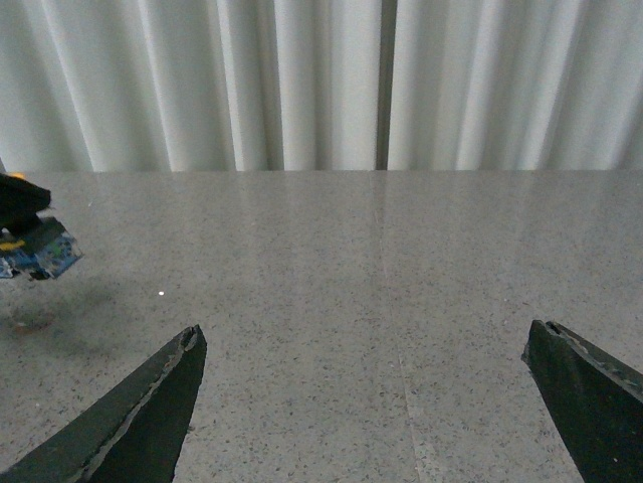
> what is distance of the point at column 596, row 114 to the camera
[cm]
I'd say 66.8cm.
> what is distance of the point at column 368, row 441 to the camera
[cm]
I'd say 25.3cm.
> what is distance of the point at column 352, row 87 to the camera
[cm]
I'd say 64.3cm.
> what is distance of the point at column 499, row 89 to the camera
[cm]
I'd say 64.5cm.
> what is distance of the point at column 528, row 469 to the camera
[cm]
I'd say 23.6cm.
